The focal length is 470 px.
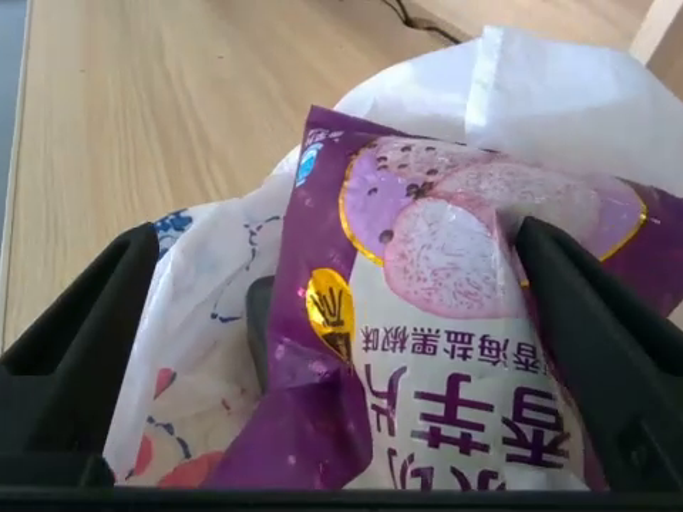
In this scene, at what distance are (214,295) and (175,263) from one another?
0.067ft

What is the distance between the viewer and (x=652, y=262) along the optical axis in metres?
0.136

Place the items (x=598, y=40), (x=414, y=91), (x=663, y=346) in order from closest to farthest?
1. (x=663, y=346)
2. (x=414, y=91)
3. (x=598, y=40)

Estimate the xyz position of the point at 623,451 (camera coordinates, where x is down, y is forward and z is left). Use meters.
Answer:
(0.034, 0.084, -0.049)

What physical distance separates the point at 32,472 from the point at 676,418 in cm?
9.0

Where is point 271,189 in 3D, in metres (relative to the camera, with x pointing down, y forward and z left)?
(-0.027, 0.191, 0.029)

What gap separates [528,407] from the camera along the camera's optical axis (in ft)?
0.340

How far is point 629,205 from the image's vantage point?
13.3 centimetres

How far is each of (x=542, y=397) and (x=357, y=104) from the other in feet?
0.414

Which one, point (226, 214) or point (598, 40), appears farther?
point (598, 40)

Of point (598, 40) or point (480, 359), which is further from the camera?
point (598, 40)

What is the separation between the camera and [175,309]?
0.539 ft

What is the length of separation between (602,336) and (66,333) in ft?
0.329

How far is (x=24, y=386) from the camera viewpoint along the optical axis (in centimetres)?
6.9

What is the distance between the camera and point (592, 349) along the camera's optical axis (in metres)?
0.092

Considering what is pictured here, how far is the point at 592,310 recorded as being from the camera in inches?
3.66

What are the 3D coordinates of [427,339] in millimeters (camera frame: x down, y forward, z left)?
(19, 110, -20)

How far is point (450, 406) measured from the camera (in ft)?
0.349

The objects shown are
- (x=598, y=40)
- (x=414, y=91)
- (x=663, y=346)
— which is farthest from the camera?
(x=598, y=40)

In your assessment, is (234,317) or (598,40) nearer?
(234,317)

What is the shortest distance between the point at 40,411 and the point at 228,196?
0.249 m

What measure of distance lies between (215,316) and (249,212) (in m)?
0.043

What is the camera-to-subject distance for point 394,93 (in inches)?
6.90
